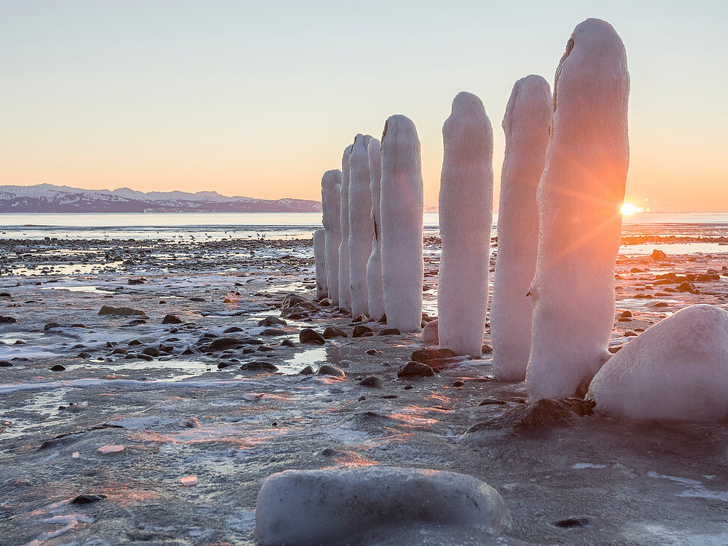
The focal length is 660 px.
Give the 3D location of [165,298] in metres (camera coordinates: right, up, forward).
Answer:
(-5.24, -0.67, 17.43)

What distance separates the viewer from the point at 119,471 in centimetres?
441

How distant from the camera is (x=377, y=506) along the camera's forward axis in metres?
3.36

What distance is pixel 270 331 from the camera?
11343mm

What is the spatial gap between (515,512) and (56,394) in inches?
206

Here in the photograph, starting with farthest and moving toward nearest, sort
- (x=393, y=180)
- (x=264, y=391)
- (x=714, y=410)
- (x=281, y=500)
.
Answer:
(x=393, y=180) > (x=264, y=391) > (x=714, y=410) > (x=281, y=500)

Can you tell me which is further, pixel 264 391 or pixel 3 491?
pixel 264 391

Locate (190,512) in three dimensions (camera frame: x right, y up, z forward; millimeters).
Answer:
(-971, -1342, 3687)

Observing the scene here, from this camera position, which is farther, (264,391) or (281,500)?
(264,391)

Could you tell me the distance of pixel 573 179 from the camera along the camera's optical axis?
5.86 m

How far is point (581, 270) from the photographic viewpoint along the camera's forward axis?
5.83m

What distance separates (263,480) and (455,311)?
4980mm

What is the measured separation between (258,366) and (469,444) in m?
4.04

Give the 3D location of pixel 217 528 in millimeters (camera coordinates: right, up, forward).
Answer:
(-776, -1351, 3484)

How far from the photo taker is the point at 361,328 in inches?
438

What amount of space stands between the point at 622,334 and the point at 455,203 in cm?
343

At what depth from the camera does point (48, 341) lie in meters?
10.5

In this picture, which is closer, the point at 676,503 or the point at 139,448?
the point at 676,503

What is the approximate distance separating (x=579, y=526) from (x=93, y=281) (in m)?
21.6

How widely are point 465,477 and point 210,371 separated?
5.35 m

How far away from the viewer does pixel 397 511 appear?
336 cm

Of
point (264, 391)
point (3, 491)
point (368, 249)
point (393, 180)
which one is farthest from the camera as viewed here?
point (368, 249)

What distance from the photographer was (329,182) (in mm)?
15250
